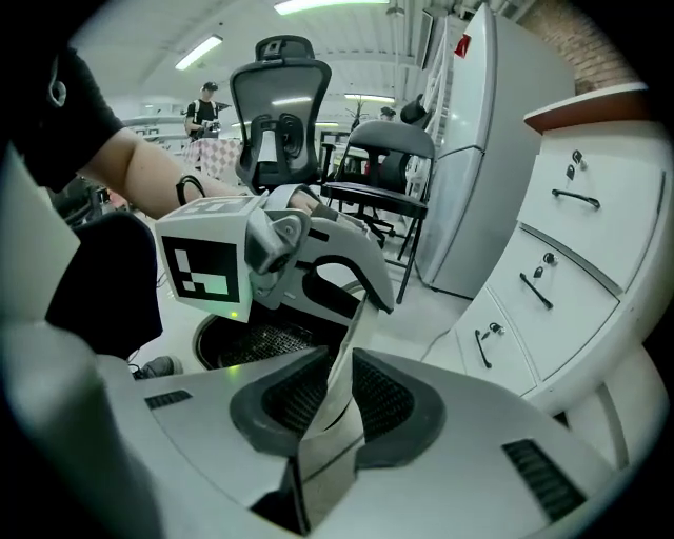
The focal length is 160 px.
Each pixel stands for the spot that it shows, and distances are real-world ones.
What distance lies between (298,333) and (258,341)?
0.079 metres

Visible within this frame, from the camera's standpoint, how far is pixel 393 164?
928 mm

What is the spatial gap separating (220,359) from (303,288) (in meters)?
0.243

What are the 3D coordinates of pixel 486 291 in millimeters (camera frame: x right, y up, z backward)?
(408, -57, -351)

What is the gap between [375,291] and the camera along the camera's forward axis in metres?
0.130

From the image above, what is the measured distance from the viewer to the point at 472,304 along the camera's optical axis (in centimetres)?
39.8

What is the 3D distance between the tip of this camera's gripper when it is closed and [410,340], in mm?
506

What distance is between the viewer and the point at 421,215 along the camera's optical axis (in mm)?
470

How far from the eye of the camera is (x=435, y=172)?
2.609ft

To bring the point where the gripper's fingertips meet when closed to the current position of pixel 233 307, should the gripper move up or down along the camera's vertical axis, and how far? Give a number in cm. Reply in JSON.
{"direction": "up", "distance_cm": 2.4}

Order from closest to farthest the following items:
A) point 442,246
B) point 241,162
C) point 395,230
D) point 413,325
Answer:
point 413,325 → point 442,246 → point 241,162 → point 395,230

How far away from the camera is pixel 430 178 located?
24.50 inches

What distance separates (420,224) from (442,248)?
0.152 meters

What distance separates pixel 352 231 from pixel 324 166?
3.455 feet

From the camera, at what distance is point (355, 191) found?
0.483 metres

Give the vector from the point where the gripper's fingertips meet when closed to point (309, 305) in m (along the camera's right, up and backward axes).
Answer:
(-0.022, 0.021, -0.037)

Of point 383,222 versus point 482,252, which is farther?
point 383,222

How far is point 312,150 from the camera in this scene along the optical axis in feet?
2.359

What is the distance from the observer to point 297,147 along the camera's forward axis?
70.8 centimetres

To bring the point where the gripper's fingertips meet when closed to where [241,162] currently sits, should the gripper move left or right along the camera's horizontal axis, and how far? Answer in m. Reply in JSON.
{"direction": "left", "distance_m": 0.549}

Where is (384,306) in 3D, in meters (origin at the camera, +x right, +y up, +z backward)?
(0.041, -0.033, -0.140)

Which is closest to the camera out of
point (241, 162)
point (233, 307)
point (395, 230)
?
point (233, 307)

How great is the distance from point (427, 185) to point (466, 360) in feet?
2.322

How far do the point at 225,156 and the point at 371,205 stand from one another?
6.031 feet

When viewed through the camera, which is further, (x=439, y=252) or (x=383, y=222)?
(x=383, y=222)

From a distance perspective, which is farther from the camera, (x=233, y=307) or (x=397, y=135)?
(x=397, y=135)

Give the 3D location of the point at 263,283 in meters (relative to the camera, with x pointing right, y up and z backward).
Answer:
(-0.064, -0.011, -0.125)
